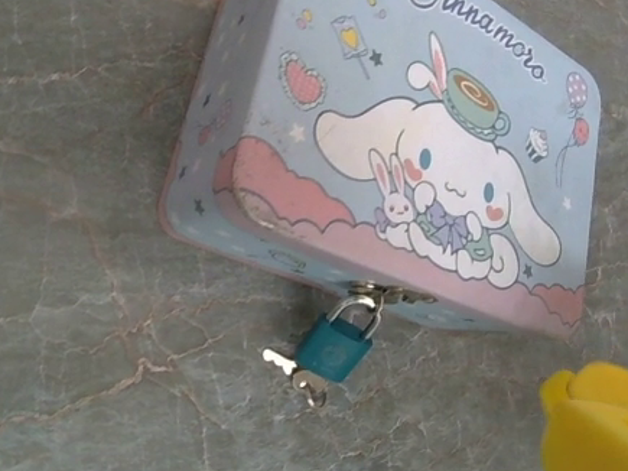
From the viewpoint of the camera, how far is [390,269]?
19.7 cm

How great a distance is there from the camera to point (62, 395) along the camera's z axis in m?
0.200

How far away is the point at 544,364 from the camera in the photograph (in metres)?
0.360

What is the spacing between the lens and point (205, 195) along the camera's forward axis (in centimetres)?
18.3

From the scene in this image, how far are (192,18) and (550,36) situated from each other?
27.0 centimetres

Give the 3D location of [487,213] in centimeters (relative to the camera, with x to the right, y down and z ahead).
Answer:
(6.7, -0.9, 22.8)

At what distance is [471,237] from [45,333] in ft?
0.531

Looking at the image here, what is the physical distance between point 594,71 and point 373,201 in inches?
12.40

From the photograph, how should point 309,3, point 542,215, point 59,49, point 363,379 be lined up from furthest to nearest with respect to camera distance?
point 363,379 > point 542,215 > point 59,49 > point 309,3

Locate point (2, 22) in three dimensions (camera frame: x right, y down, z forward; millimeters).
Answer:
(-118, -81, 200)

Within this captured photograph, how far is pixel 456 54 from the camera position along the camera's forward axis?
227 mm

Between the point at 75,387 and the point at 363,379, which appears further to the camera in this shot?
the point at 363,379

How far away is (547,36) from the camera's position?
40.2 centimetres

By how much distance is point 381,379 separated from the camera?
0.939 ft

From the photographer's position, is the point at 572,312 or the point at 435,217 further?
the point at 572,312

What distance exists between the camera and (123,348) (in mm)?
215

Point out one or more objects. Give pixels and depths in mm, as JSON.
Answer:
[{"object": "pastel tin", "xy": [404, 116], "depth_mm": 209}, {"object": "tiny teal padlock", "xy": [337, 344], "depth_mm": 238}, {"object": "small silver key", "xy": [296, 374], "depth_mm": 258}]

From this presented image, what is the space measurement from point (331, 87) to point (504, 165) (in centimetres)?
8.6
